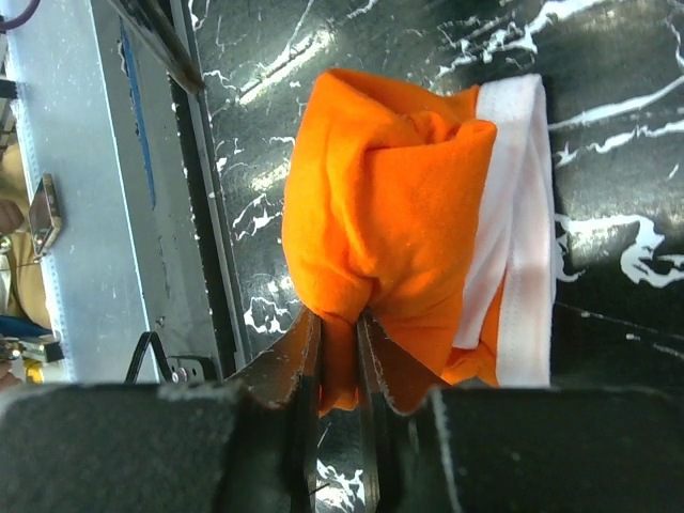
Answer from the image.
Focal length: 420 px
What's the z-distance of the point at column 465, row 81 from the camera? Roughly is fine.
=> 0.16 m.
What's the z-distance of the point at column 522, row 115 from the camera? Roughly is fine.
=> 0.13 m.
What's the z-distance of the point at column 251, row 463 from the camera? Roughly is fine.
=> 0.05 m.
What's the z-distance of the point at column 68, row 185 from the camera? Roughly is fine.
=> 0.52 m.
What's the z-distance of the point at column 220, row 158 from the camera? Roughly is fine.
=> 0.28 m.
What's the z-distance of the point at column 228, row 369 from the camera? Roughly is fine.
=> 0.32 m.
Is the point at column 130, row 312 nearer than 0.6 m to the camera or not?
=> Yes.
